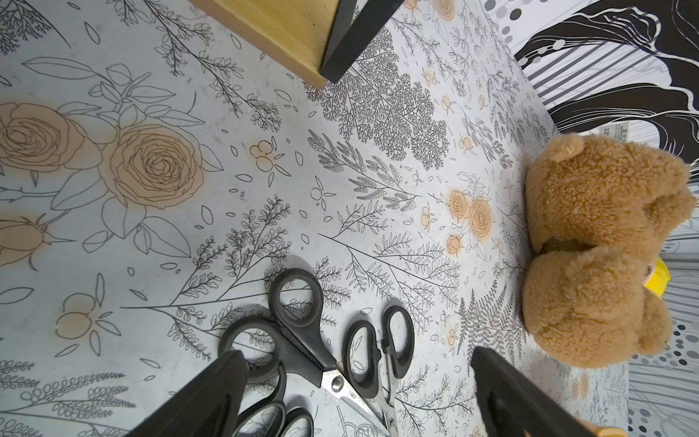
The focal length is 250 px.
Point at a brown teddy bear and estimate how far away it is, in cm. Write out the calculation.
Location: (610, 197)
Opposite edges: (576, 366), (620, 142)
Span in the image = sqrt((620 - 576)^2 + (366 - 142)^2) = 228 px
True span ≈ 21.7 cm
Depth = focal length * true span / span in the image = 250 * 21.7 / 228 = 23.8 cm
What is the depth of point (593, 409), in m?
0.424
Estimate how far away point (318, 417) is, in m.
0.157
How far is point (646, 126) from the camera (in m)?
0.385
